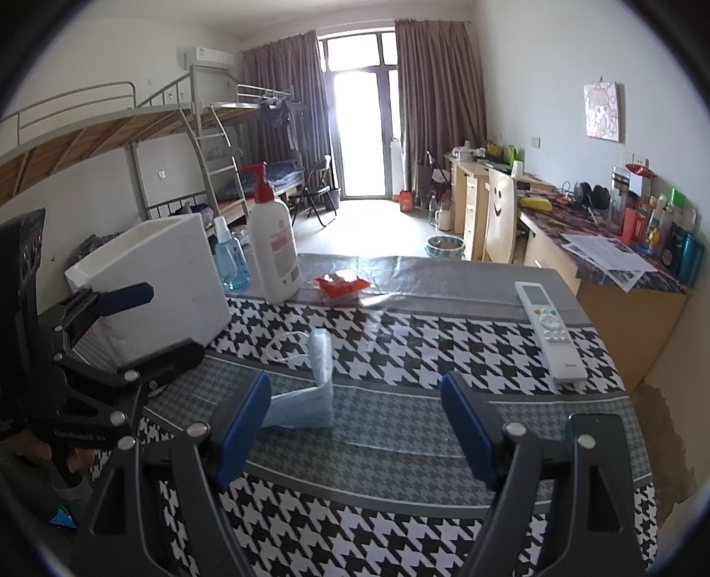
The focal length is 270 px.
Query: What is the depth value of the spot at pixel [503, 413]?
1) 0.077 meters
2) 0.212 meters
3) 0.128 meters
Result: 2) 0.212 meters
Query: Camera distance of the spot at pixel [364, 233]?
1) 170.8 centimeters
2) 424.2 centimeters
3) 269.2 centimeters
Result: 3) 269.2 centimeters
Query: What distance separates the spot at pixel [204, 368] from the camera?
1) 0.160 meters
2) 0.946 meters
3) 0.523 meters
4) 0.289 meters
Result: 4) 0.289 meters
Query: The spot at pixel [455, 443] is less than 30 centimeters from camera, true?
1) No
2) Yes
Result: 2) Yes
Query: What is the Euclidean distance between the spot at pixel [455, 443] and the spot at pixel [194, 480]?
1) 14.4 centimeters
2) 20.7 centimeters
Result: 2) 20.7 centimeters
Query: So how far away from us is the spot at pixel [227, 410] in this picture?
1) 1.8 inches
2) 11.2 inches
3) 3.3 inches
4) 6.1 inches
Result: 3) 3.3 inches
